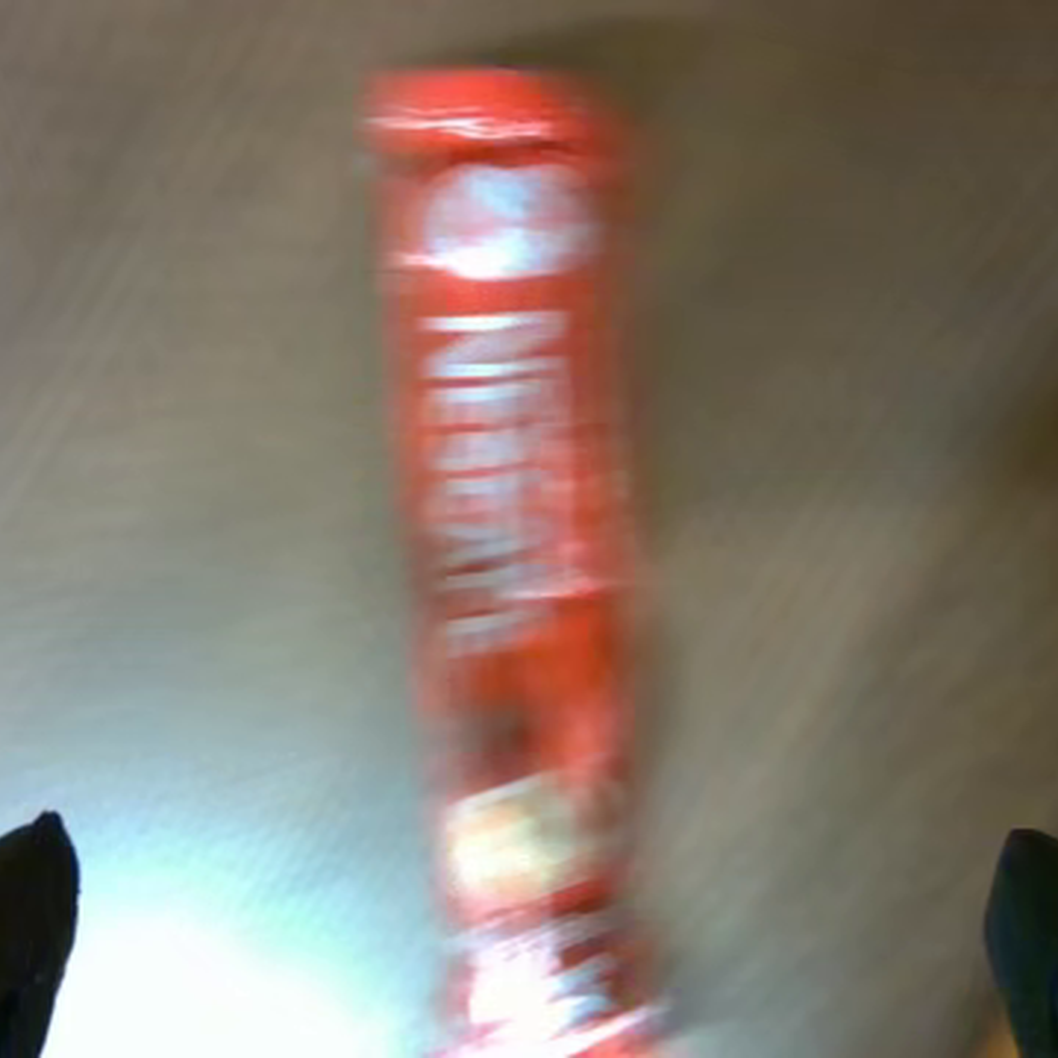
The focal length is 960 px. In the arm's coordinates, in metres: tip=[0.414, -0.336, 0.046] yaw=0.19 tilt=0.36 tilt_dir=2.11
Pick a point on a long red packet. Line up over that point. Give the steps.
Long red packet: at (495, 559)
Going straight down, the gripper lands at: (574, 734)
Gap right in the image ~ -0.011 m
Gap up in the image ~ 0.026 m
Image right, in the arm's axes = (cos(yaw), sin(yaw)) = (cos(0.19), sin(0.19)) = (0.982, 0.189)
Image up, in the arm's axes = (-sin(yaw), cos(yaw)) = (-0.189, 0.982)
Move = gap right * image right + gap up * image up = -0.011 * (0.982, 0.189) + 0.026 * (-0.189, 0.982) = (-0.016, 0.023) m
Goal = tip + move = (0.414, -0.336) + (-0.016, 0.023) = (0.398, -0.313) m
Length of the move = sqrt((-0.016)**2 + 0.023**2) = 0.028 m
Lined up before the move (within 0.02 m)? 0.028 >= 0.02, so no
